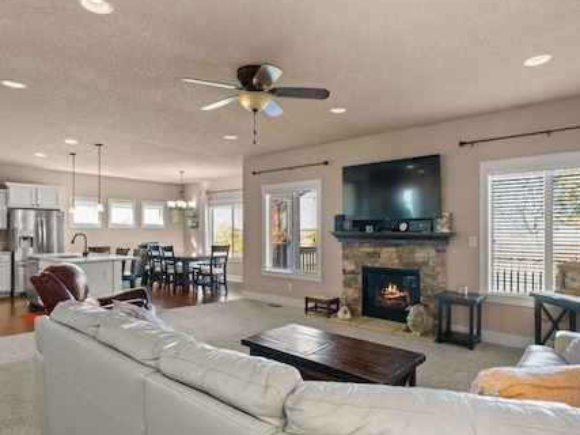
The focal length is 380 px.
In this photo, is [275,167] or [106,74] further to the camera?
[275,167]

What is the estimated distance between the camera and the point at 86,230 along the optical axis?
920 cm

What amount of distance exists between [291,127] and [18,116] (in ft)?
10.9

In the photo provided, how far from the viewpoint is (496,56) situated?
312 cm

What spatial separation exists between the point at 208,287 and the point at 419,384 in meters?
6.12

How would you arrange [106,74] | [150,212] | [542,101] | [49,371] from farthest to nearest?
[150,212] → [542,101] → [106,74] → [49,371]

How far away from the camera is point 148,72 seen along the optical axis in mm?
3392

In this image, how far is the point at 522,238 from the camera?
442 cm

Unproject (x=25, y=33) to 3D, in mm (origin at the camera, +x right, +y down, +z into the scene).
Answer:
(-1858, -1283, 2730)

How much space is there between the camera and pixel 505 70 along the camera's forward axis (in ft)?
11.1

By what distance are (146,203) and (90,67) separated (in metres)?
7.56

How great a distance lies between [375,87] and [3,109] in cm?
413

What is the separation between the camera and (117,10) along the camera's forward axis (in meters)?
2.45

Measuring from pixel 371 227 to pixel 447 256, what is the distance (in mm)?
1128

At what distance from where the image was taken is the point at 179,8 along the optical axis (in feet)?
8.01

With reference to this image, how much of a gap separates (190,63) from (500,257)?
396 centimetres

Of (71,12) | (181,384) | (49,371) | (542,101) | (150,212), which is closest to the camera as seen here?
(181,384)

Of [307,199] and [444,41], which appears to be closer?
[444,41]

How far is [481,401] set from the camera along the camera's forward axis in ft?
3.23

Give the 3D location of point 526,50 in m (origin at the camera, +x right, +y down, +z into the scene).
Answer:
(1.80, -1.26, 3.04)

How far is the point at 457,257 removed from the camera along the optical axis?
191 inches

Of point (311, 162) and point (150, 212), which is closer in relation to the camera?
point (311, 162)

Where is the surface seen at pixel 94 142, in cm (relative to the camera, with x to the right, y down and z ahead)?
(-304, -116, 596)
